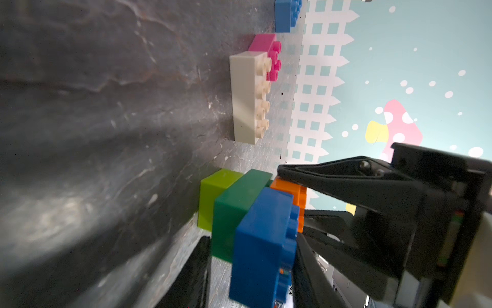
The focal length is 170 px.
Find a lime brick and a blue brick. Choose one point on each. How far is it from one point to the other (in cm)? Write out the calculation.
Lime brick: pixel (214, 184), depth ≈ 10.9 cm
Blue brick: pixel (265, 245), depth ≈ 7.5 cm
Offset in the image plane ≈ 3.4 cm
Depth offset = 10.9 - 7.5 = 3.4 cm
Straight-line distance = √(offset in the image plane² + depth offset²) = √(3.4² + 3.4²) = 4.8 cm
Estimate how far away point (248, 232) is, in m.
0.08
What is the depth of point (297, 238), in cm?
9.0
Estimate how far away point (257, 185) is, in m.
0.12
